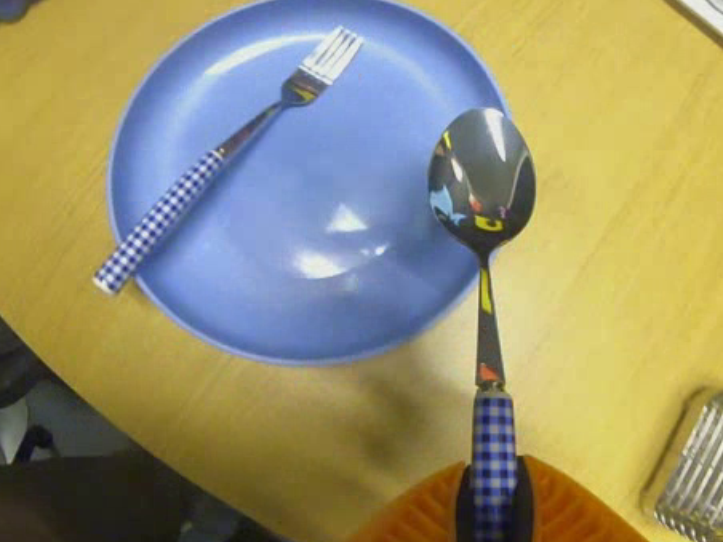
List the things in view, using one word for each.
plate, fork, spoon, table, gripper
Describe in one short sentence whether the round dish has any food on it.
The round dish has no food on it.
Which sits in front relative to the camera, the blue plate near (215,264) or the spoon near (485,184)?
The spoon is closest.
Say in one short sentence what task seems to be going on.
The gripper seems to be placing cutlery on or beside a plate.
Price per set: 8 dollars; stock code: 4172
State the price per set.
8 dollars
